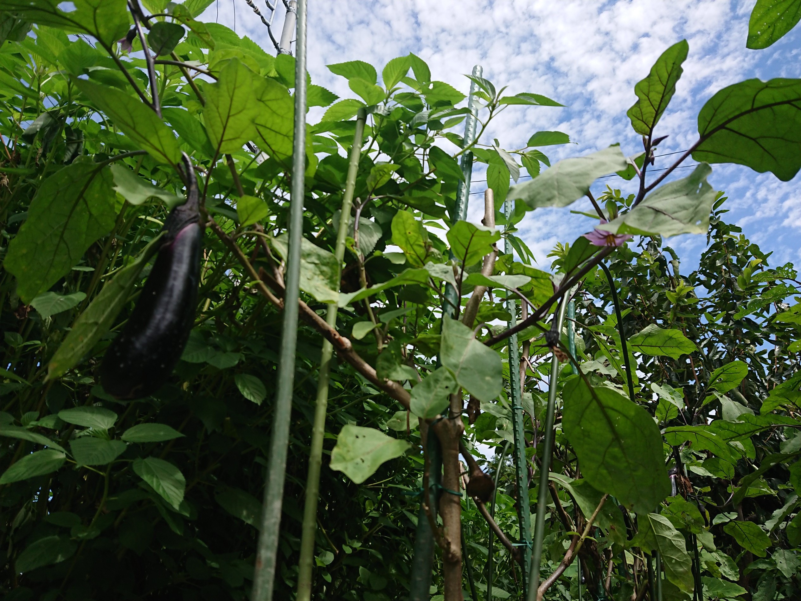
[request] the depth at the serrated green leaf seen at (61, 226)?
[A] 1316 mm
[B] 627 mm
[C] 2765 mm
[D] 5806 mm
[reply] [B]
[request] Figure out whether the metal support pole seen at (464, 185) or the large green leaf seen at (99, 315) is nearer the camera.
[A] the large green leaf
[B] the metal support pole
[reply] [A]
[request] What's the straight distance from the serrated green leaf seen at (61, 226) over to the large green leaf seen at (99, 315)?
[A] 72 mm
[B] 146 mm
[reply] [B]
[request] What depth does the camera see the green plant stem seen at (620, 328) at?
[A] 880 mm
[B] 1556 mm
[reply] [A]
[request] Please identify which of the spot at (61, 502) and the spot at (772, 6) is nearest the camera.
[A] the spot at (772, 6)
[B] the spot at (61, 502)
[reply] [A]
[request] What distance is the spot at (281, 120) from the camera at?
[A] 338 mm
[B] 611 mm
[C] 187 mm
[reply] [B]
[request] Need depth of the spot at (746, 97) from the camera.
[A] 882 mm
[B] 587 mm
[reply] [B]
